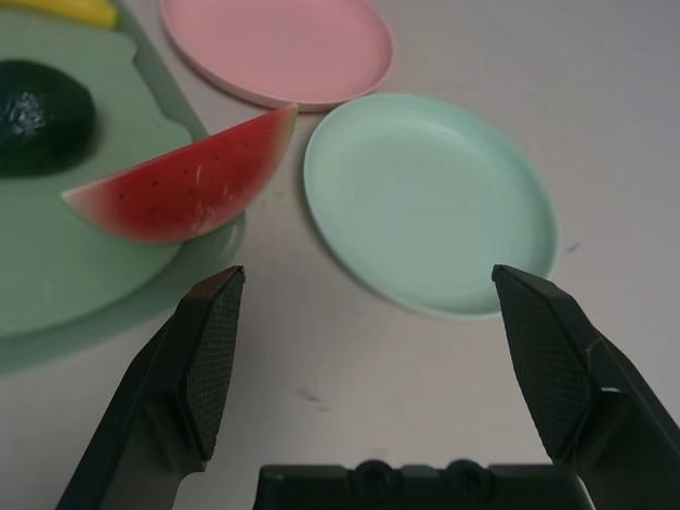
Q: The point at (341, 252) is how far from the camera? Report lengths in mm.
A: 269
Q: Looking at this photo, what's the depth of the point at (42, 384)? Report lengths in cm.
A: 19.6
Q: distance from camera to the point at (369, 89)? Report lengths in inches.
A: 13.1
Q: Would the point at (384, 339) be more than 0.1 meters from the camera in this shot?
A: Yes
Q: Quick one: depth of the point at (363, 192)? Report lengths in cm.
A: 29.6
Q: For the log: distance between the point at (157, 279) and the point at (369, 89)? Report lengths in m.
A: 0.213
